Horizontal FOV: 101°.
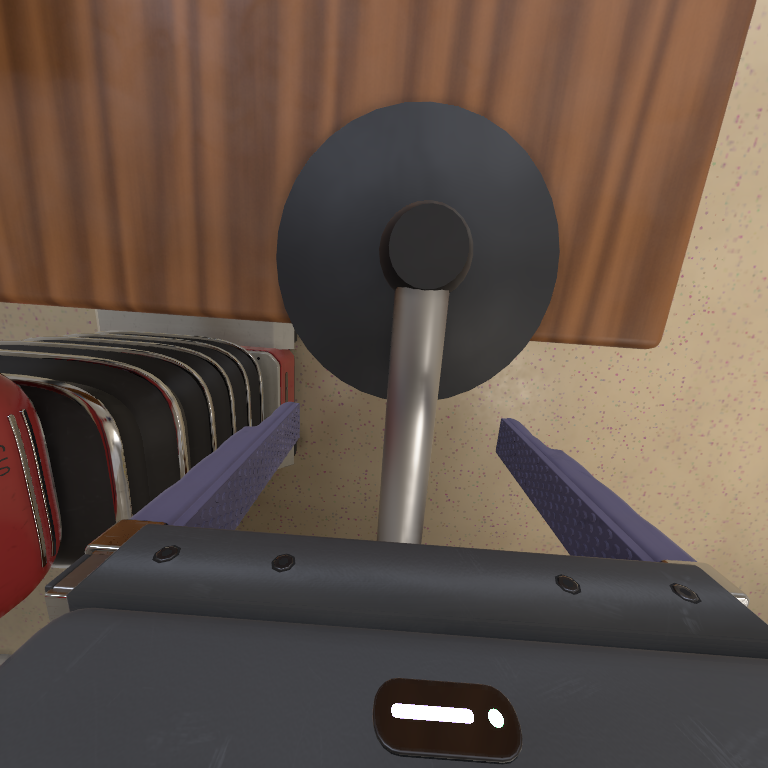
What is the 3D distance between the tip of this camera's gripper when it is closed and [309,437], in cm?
102.9

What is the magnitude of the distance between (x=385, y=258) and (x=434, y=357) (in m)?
0.064

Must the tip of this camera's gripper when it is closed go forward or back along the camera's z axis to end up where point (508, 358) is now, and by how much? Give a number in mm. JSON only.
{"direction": "forward", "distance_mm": 74}

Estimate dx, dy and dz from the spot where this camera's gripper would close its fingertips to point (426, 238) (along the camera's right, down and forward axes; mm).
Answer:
(14, -108, -33)

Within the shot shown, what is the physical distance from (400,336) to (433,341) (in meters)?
0.020

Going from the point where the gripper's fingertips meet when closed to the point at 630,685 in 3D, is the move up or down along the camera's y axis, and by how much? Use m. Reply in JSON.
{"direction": "down", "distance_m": 0.016}

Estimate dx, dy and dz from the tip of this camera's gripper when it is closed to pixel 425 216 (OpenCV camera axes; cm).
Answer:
(1.3, -11.8, -3.6)

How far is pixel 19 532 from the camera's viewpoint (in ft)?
1.256

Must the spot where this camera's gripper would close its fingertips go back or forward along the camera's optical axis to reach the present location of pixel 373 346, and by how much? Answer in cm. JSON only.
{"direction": "forward", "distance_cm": 6.1}

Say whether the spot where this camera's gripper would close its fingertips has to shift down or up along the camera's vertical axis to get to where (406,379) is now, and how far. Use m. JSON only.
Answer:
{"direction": "up", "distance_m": 0.031}

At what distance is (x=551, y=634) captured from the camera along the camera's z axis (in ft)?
0.180

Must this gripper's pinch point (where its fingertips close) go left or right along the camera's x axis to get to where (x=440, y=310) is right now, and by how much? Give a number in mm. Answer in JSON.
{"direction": "right", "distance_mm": 24}

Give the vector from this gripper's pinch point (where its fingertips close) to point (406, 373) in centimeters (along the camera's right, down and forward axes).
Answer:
(0.4, -3.5, -1.3)

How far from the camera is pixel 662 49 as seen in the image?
0.233 metres

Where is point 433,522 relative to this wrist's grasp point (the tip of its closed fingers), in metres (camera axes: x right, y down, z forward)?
(0.186, 0.519, 1.047)

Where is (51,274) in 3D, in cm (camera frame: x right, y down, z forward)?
(-29.6, -9.7, 28.2)

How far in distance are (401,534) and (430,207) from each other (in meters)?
0.205

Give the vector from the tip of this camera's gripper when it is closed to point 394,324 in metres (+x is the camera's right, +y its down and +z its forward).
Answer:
(-0.003, -0.065, -0.011)

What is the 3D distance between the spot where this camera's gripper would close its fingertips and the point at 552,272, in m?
0.186

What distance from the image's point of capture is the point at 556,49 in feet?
0.770
